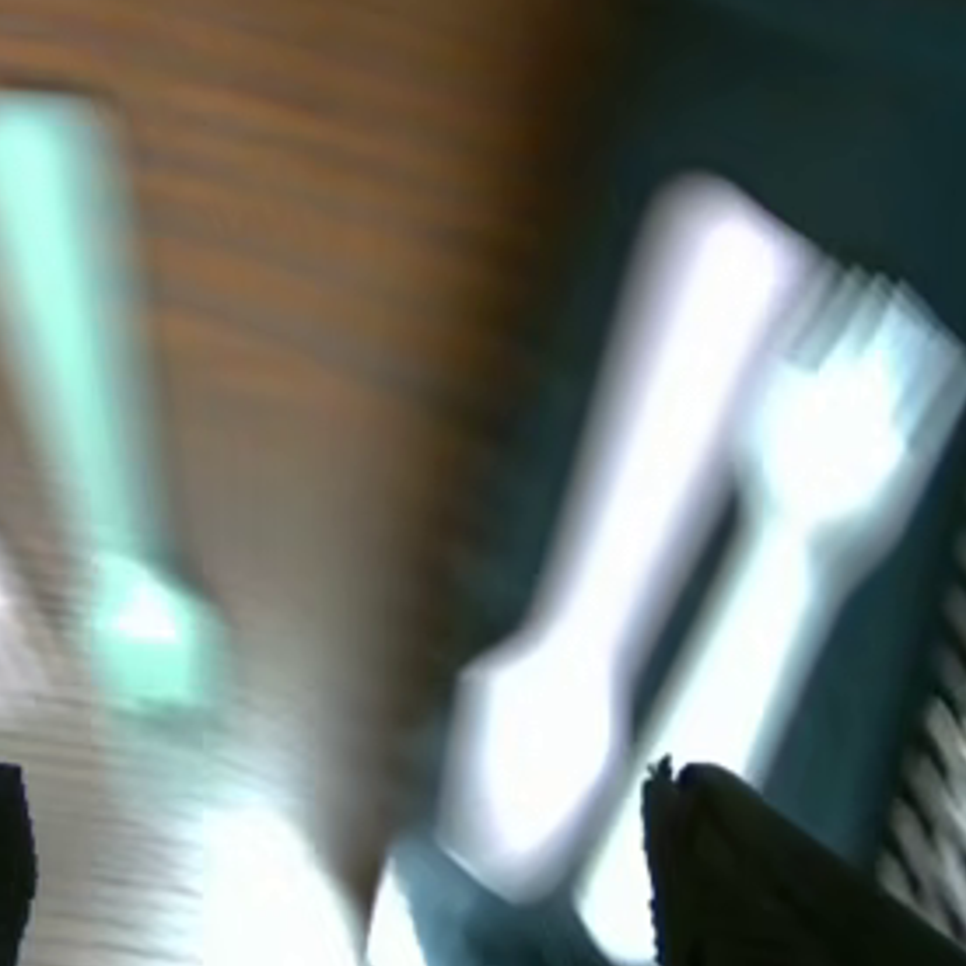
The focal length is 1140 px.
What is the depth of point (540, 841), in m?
0.270
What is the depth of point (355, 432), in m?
0.255
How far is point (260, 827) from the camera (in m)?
0.269
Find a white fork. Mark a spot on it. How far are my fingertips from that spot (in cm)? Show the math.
Where the fingertips would meet: at (309, 823), depth ≈ 9.5 cm
White fork: at (862, 397), depth ≈ 25.6 cm
Ahead = object depth - fingertip depth = 25.6 - 9.5 = 16.1 cm
Right of the fingertips ≈ 12.3 cm
Down from the fingertips ≈ -3.9 cm
Total distance = √(ahead² + right² + down²) = √(16.1² + 12.3² + (-3.9)²) = 20.6 cm
